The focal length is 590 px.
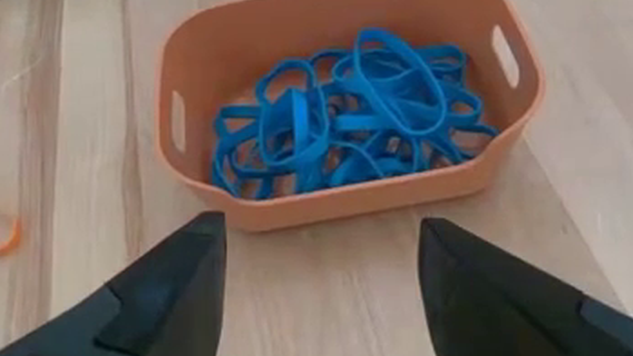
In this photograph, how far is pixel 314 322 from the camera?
0.817ft

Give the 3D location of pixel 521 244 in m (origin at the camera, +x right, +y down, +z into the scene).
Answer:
(0.085, 0.027, 0.256)

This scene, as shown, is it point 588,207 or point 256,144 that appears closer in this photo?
point 588,207

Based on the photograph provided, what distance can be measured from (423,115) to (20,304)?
0.204 metres

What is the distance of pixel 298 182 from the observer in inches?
10.16

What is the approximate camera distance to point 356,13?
0.935 ft

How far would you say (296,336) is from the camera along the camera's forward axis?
0.247 meters

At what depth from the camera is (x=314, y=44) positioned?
0.970 feet

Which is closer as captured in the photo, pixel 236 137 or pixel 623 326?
pixel 623 326

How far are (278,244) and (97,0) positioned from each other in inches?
9.10

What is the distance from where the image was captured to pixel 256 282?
261mm

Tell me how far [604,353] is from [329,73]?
251mm

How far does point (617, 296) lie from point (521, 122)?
0.267 ft

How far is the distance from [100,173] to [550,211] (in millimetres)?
220

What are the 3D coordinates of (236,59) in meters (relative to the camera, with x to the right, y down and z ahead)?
(-0.041, -0.061, 0.294)

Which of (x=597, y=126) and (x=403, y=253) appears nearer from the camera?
(x=403, y=253)

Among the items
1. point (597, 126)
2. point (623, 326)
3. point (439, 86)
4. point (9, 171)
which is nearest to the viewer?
point (623, 326)

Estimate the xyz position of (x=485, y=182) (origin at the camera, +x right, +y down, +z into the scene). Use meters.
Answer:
(0.072, 0.001, 0.261)

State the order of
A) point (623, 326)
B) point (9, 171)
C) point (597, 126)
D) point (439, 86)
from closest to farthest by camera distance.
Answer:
point (623, 326) < point (439, 86) < point (597, 126) < point (9, 171)

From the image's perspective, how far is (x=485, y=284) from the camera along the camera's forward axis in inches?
3.29

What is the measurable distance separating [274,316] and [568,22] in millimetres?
218

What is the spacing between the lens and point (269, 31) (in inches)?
11.28

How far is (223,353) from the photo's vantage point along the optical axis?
24.6 cm
